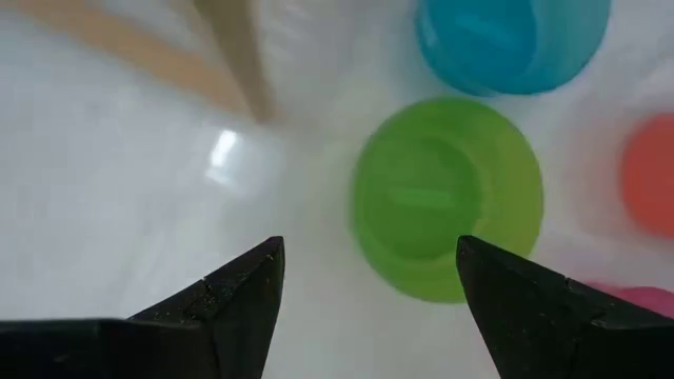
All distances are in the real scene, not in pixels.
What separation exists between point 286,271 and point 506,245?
6.37 inches

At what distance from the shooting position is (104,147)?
0.679 ft

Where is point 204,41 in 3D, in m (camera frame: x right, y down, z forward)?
(-0.086, -0.096, 0.215)

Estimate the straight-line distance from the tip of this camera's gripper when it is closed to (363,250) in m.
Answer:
0.13

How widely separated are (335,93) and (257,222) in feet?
0.34

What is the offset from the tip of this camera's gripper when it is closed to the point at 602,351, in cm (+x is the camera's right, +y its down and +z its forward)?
(3.2, 0.6, -5.5)

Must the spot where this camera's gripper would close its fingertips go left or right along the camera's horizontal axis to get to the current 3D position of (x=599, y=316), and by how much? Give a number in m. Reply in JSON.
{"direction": "right", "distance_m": 0.035}

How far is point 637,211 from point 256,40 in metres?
0.32

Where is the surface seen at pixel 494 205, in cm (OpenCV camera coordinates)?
(11.3, 1.0, 25.0)

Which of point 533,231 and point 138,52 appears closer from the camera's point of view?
point 138,52

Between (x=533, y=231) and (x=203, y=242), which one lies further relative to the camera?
(x=533, y=231)

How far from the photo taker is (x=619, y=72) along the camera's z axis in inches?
10.60

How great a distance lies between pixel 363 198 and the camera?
236 mm

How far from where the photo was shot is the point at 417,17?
234 millimetres

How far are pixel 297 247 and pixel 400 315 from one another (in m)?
0.09

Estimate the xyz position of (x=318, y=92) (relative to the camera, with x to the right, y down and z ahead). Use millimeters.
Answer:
(-15, -68, 230)

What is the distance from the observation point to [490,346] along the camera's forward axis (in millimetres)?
88

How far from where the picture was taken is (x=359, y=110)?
0.23m

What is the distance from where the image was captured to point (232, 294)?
0.07 metres

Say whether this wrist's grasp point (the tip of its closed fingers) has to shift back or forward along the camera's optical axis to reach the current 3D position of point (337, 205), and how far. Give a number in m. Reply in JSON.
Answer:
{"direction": "forward", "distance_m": 0.127}

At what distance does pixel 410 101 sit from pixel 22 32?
238 mm

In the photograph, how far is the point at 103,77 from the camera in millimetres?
204

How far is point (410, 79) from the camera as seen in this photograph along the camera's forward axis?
9.46 inches

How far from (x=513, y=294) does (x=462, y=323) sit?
0.20 m
